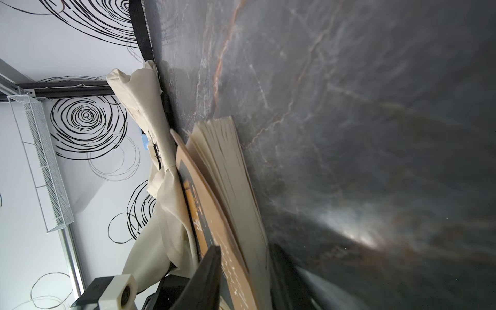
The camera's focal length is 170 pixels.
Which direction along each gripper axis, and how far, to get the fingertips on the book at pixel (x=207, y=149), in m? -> 0.023 left / 0.043 up / 0.034 forward
